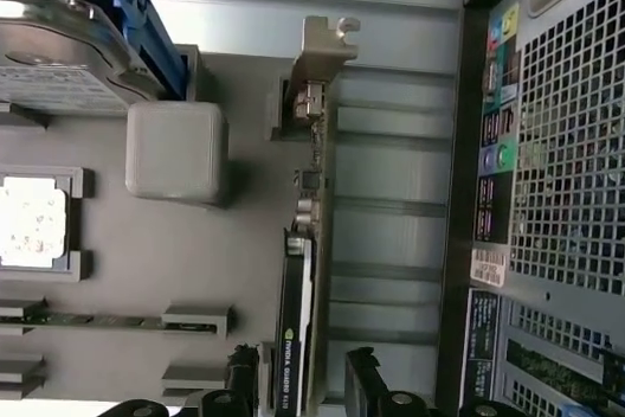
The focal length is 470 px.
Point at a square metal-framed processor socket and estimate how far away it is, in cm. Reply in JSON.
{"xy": [33, 200], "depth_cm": 26.2}
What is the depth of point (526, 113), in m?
0.221
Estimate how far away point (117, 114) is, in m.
0.261
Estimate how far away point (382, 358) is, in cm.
28.9
